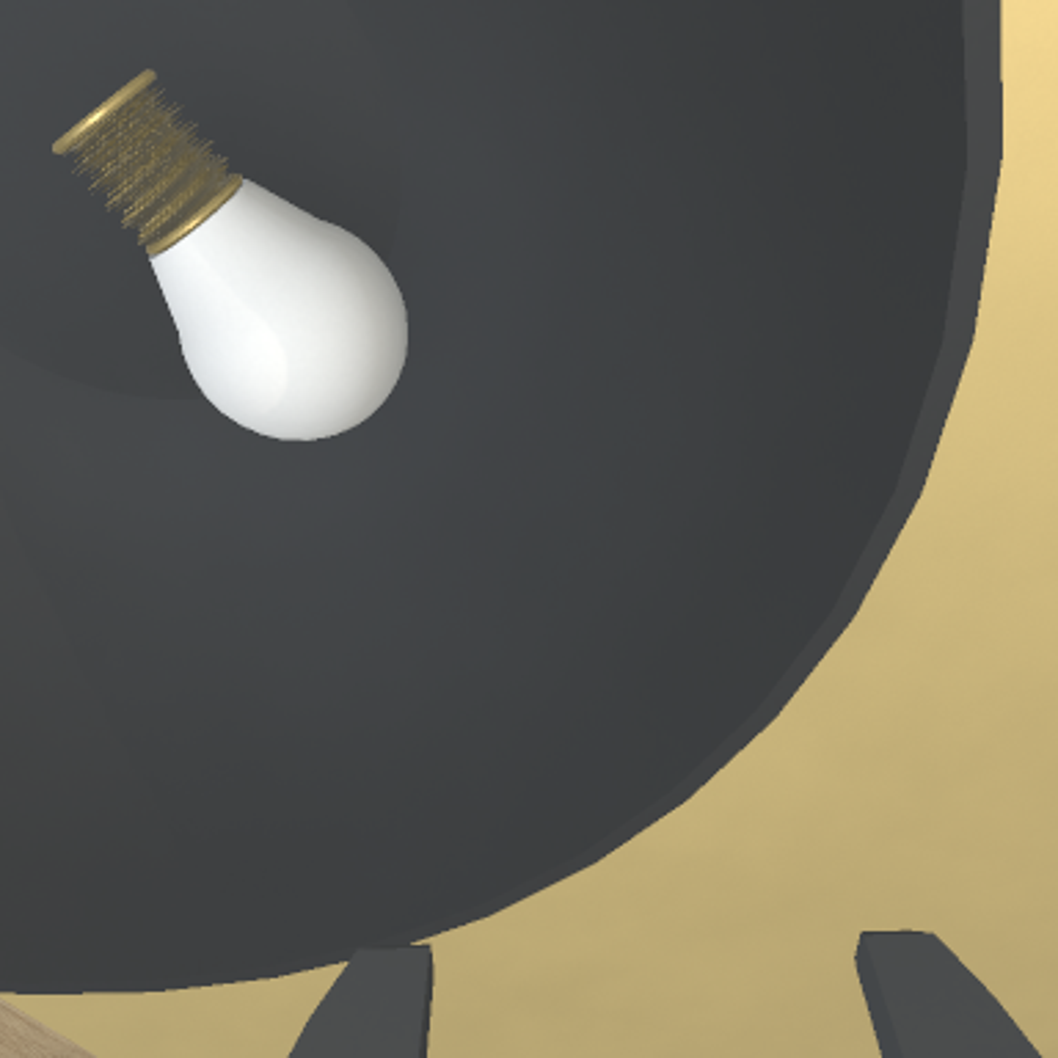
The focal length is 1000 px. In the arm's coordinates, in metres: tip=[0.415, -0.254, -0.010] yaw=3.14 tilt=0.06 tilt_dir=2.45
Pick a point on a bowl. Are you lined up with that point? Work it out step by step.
Bowl: at (439, 571)
Going straight down, the gripper lands at: (604, 664)
Gap right in the image ≈ -0.025 m
Gap up in the image ≈ -0.002 m
Image right, in the arm's axes = (cos(yaw), sin(yaw)) = (cos(3.14), sin(3.14)) = (-1.000, 0.002)
Image up, in the arm's axes = (-sin(yaw), cos(yaw)) = (-0.002, -1.000)
Move = gap right × image right + gap up × image up = -0.025 × (-1.000, 0.002) + (-0.002) × (-0.002, -1.000) = (0.025, 0.002) m
Target = tip + move = (0.415, -0.254) + (0.025, 0.002) = (0.440, -0.252) m
Distance to move = √(0.025² + 0.002²) = 0.025 m
Lined up (within 0.02 m)? 0.025 ≥ 0.02, so no
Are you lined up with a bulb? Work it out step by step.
Bulb: at (249, 276)
Going straight down, the gripper lands at: (604, 664)
Gap right in the image ≈ -0.045 m
Gap up in the image ≈ 0.052 m
Image right, in the arm's axes = (cos(yaw), sin(yaw)) = (cos(3.14), sin(3.14)) = (-1.000, 0.002)
Image up, in the arm's axes = (-sin(yaw), cos(yaw)) = (-0.002, -1.000)
Move = gap right × image right + gap up × image up = -0.045 × (-1.000, 0.002) + 0.052 × (-0.002, -1.000) = (0.045, -0.052) m
Target = tip + move = (0.415, -0.254) + (0.045, -0.052) = (0.460, -0.306) m
Distance to move = √(0.045² + (-0.052)²) = 0.069 m
Lined up (within 0.02 m)? 0.069 ≥ 0.02, so no
